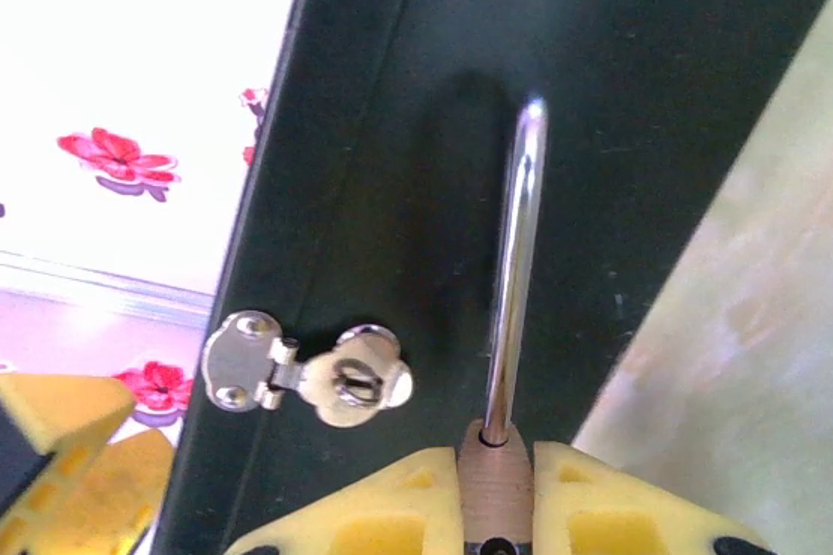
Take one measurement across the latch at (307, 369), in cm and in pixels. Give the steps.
Physical span ≈ 4.0 cm
Edges: (201, 357), (411, 382)
Span in the image = √((411 − 201)² + (382 − 357)²) = 211 px
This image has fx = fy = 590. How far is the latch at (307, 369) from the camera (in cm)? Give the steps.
Distance = focal length × physical span ÷ span in the image = 590 × 4.0 ÷ 211 = 11.2 cm
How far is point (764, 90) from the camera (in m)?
0.11
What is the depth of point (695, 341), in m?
0.11
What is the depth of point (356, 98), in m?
0.09
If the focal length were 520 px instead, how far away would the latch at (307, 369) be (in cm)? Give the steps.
Distance = focal length × physical span ÷ span in the image = 520 × 4.0 ÷ 211 = 9.9 cm
